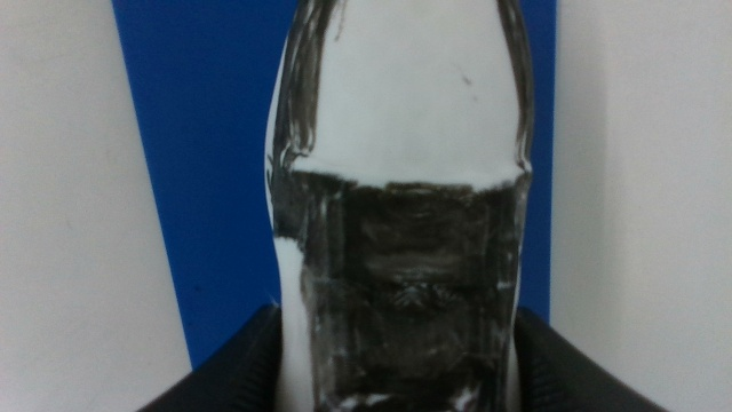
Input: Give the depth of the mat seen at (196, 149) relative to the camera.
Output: That's 147 mm.
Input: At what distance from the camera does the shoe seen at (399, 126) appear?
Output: About 84 mm.
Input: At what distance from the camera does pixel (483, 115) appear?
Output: About 86 mm.
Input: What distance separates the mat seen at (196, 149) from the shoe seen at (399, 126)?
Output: It's about 82 mm.
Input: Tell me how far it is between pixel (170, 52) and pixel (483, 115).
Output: About 93 mm apart.
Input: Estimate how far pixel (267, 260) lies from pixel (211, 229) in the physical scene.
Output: The distance is about 19 mm.
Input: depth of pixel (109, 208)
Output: 150 mm from the camera.
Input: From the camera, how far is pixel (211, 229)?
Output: I'd say 153 mm.
